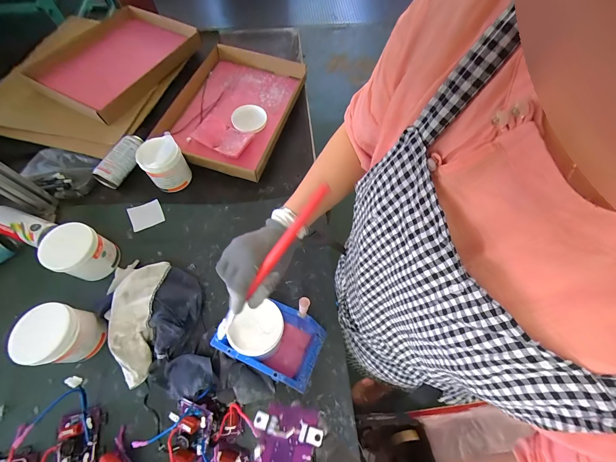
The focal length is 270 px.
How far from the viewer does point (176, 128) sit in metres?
0.758

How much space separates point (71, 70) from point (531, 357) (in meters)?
1.430

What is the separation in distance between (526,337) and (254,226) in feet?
1.823

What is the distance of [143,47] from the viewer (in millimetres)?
934

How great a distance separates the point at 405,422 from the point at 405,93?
927 millimetres

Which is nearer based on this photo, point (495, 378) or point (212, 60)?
point (495, 378)

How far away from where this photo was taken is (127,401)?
0.499 meters

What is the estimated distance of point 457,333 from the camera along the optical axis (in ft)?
0.700

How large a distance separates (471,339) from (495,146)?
14.0cm

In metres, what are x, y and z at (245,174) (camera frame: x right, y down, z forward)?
(-0.159, -0.144, 0.688)

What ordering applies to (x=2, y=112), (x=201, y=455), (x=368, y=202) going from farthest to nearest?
(x=2, y=112) > (x=201, y=455) > (x=368, y=202)

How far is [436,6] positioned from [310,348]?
0.499 metres

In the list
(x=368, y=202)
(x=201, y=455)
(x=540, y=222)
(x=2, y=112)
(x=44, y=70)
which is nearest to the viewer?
(x=540, y=222)

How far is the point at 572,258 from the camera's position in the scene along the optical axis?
151mm

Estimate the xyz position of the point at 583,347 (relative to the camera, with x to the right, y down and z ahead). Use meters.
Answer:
(0.152, 0.064, 0.150)

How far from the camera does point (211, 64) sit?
84.7 centimetres

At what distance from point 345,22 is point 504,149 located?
8.691 feet

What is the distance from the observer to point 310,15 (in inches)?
85.02

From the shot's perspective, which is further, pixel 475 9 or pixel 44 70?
pixel 44 70

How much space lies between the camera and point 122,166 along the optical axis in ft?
2.202

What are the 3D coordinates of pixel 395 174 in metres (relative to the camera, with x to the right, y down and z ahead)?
(0.076, -0.049, 0.235)

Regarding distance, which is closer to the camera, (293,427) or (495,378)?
(495,378)

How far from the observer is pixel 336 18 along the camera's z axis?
2221 millimetres
